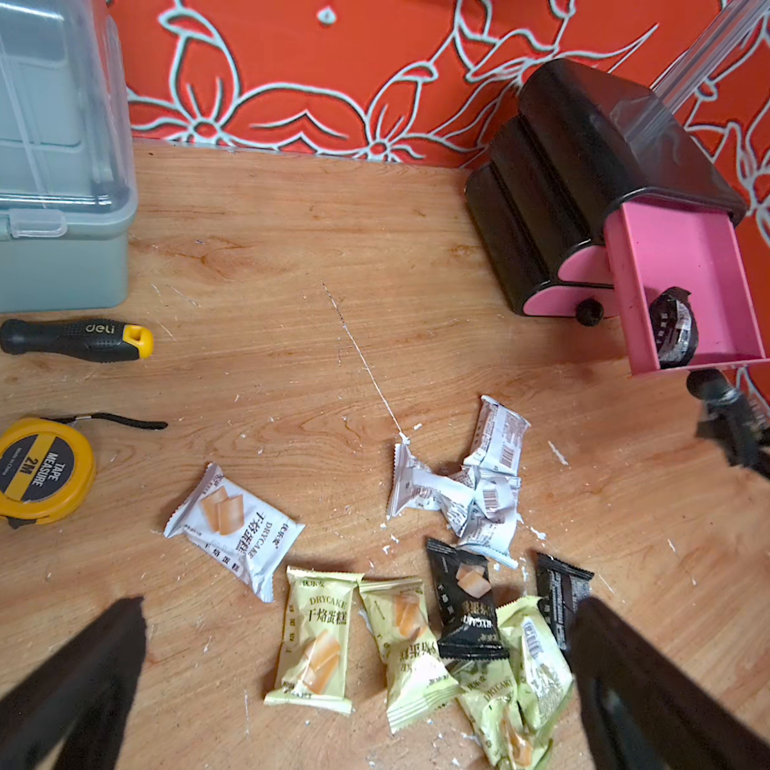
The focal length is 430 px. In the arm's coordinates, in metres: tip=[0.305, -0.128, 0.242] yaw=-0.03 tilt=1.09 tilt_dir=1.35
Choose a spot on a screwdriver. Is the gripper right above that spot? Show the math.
Screwdriver: at (99, 341)
Spot straight below the gripper: (234, 657)
Offset right in the image ≈ -0.127 m
Offset up in the image ≈ 0.185 m
Image right, in the arm's axes = (cos(yaw), sin(yaw)) = (cos(-0.03), sin(-0.03)) = (1.000, -0.030)
Image up, in the arm's axes = (-sin(yaw), cos(yaw)) = (0.030, 1.000)
Move = offset right × image right + offset up × image up = -0.127 × (1.000, -0.030) + 0.185 × (0.030, 1.000) = (-0.121, 0.189) m
New position = tip + move = (0.305, -0.128) + (-0.121, 0.189) = (0.184, 0.061) m
Distance to move = √((-0.121)² + 0.189²) = 0.224 m
Lined up (within 0.02 m)? 0.224 ≥ 0.02, so no
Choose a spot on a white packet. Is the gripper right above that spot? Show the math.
White packet: at (240, 530)
Spot straight below the gripper: (234, 657)
Offset right in the image ≈ -0.007 m
Offset up in the image ≈ 0.069 m
Image right, in the arm's axes = (cos(yaw), sin(yaw)) = (cos(-0.03), sin(-0.03)) = (1.000, -0.030)
Image up, in the arm's axes = (-sin(yaw), cos(yaw)) = (0.030, 1.000)
Move = offset right × image right + offset up × image up = -0.007 × (1.000, -0.030) + 0.069 × (0.030, 1.000) = (-0.005, 0.069) m
New position = tip + move = (0.305, -0.128) + (-0.005, 0.069) = (0.300, -0.059) m
Distance to move = √((-0.005)² + 0.069²) = 0.069 m
Lined up (within 0.02 m)? 0.069 ≥ 0.02, so no
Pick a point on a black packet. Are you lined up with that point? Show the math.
Black packet: at (468, 613)
Spot straight below the gripper: (234, 657)
Offset right in the image ≈ 0.156 m
Offset up in the image ≈ 0.026 m
Image right, in the arm's axes = (cos(yaw), sin(yaw)) = (cos(-0.03), sin(-0.03)) = (1.000, -0.030)
Image up, in the arm's axes = (-sin(yaw), cos(yaw)) = (0.030, 1.000)
Move = offset right × image right + offset up × image up = 0.156 × (1.000, -0.030) + 0.026 × (0.030, 1.000) = (0.157, 0.021) m
New position = tip + move = (0.305, -0.128) + (0.157, 0.021) = (0.462, -0.107) m
Distance to move = √(0.157² + 0.021²) = 0.158 m
Lined up (within 0.02 m)? 0.158 ≥ 0.02, so no
